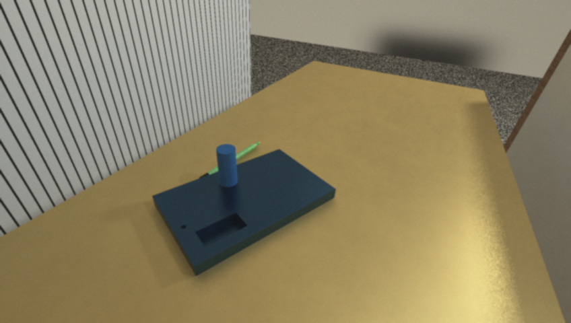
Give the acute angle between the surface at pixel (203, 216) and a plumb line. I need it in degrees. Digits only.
90

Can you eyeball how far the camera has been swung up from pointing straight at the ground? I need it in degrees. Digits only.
56

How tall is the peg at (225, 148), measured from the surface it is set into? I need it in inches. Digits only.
2

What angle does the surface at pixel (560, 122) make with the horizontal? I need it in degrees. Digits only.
90

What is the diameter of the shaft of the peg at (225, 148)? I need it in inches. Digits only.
1

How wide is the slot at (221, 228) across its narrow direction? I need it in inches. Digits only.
1

